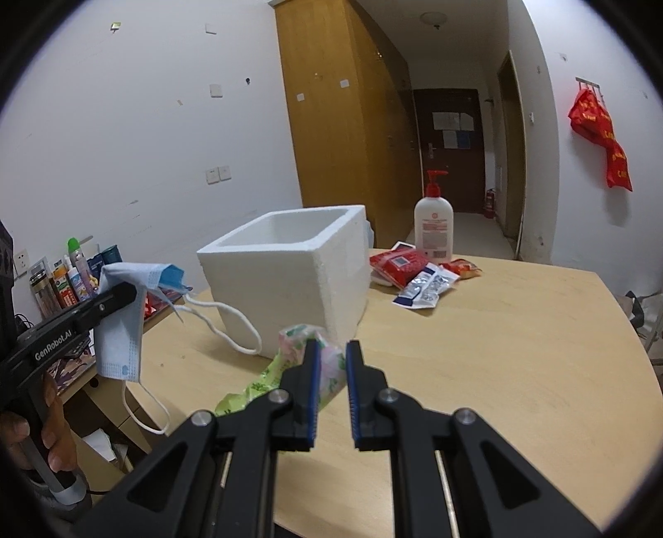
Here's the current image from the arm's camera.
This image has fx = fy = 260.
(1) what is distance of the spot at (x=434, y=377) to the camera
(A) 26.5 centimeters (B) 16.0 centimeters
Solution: (A) 26.5 centimeters
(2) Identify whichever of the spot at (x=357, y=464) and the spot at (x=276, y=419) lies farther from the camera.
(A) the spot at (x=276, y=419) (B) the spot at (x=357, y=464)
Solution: (B) the spot at (x=357, y=464)
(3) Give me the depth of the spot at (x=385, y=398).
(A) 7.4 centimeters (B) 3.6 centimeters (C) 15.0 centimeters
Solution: (A) 7.4 centimeters
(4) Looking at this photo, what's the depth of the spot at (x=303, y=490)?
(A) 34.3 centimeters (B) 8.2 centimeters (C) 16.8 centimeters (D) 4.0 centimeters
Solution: (C) 16.8 centimeters
